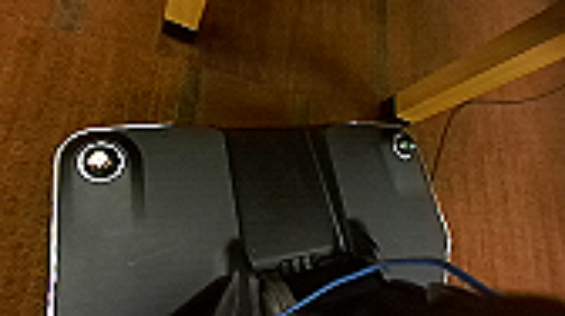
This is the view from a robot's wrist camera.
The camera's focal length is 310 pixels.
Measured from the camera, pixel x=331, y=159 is 55.3 cm away.
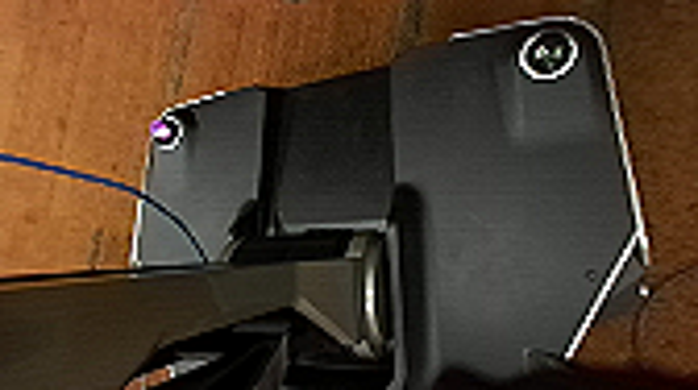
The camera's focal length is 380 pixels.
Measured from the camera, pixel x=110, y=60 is 105.0 cm away.
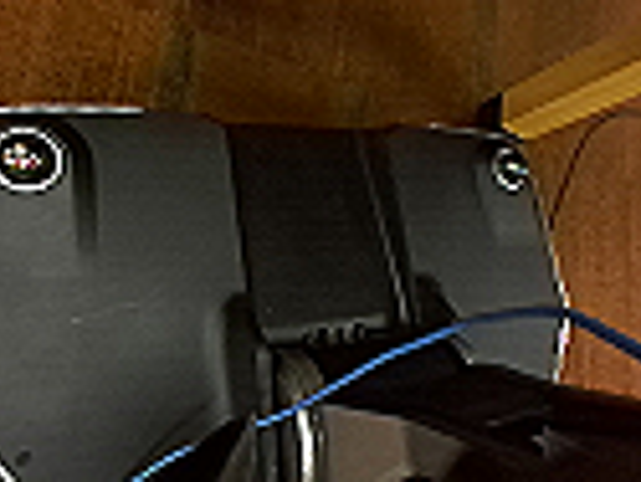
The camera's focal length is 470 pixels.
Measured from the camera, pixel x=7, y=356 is 35.5 cm away.
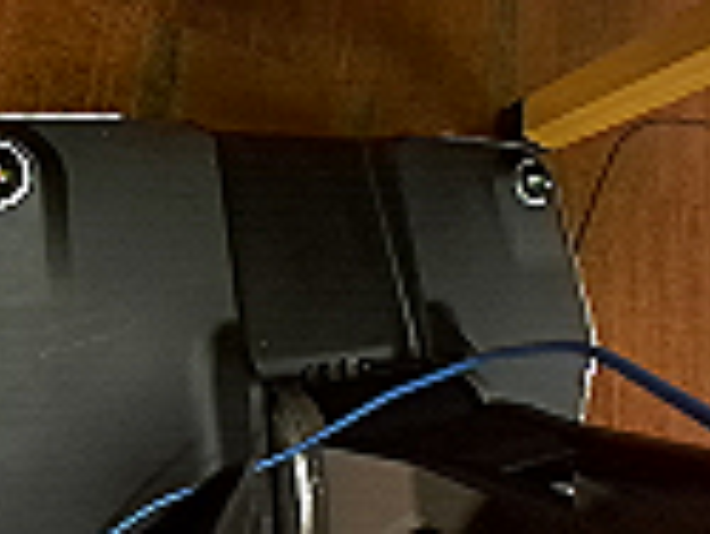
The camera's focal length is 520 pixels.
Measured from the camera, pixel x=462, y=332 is 52.2 cm away.
